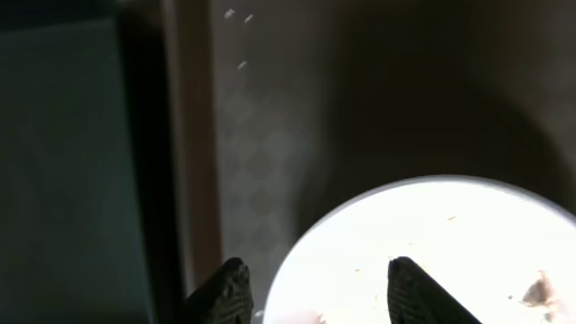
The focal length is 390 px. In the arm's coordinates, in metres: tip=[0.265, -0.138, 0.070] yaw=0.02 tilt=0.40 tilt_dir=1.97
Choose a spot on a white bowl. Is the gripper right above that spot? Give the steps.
White bowl: pixel (517, 229)
Spot straight below the gripper: (339, 203)
Offset right in the image: about 0.070 m
Offset up in the image: about -0.003 m
Image right, in the arm's axes = (cos(yaw), sin(yaw)) = (cos(0.02), sin(0.02)) = (1.000, 0.020)
Image up, in the arm's axes = (-sin(yaw), cos(yaw)) = (-0.020, 1.000)
Move = offset right * image right + offset up * image up = 0.070 * (1.000, 0.020) + (-0.003) * (-0.020, 1.000) = (0.070, -0.002) m
New position = tip + move = (0.265, -0.138) + (0.070, -0.002) = (0.335, -0.140) m
Distance to move = sqrt(0.070^2 + (-0.002)^2) = 0.070 m
Lined up (within 0.02 m)? 0.070 >= 0.02, so no
